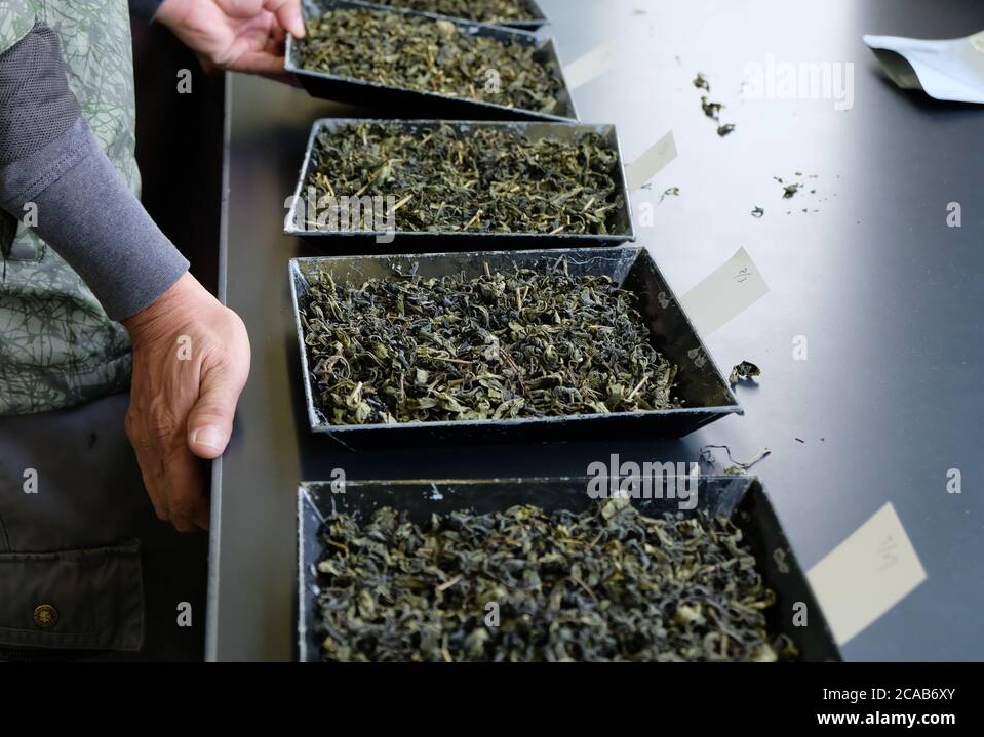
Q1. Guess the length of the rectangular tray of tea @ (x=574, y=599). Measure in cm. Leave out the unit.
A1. 26.1

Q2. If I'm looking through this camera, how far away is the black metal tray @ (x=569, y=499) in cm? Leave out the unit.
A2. 96.5

